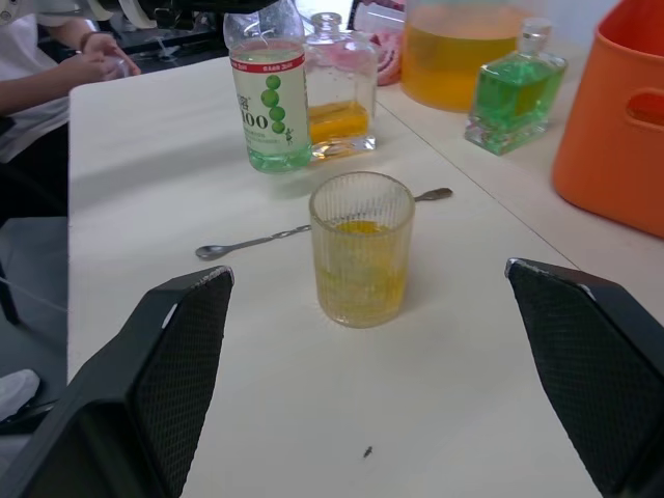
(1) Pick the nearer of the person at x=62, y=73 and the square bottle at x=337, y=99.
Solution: The square bottle
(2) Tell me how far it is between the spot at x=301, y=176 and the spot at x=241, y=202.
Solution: About 7.4 centimeters
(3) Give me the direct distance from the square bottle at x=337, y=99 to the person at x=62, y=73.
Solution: About 73.6 centimeters
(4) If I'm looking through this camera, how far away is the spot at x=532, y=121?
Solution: About 47.0 centimeters
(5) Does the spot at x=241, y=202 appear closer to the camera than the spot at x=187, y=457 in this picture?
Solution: No
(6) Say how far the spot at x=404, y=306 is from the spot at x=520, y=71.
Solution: About 29.3 centimeters
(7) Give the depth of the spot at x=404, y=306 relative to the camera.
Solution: About 32.0 centimeters
